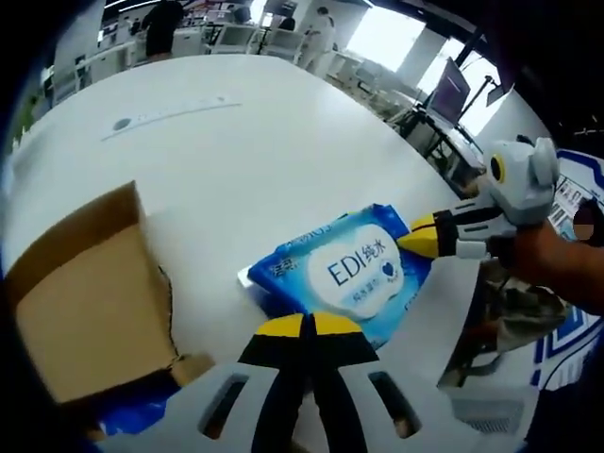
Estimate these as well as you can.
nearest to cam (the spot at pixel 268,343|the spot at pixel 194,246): The spot at pixel 268,343.
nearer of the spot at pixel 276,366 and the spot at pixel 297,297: The spot at pixel 276,366.
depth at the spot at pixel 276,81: 0.477 m.
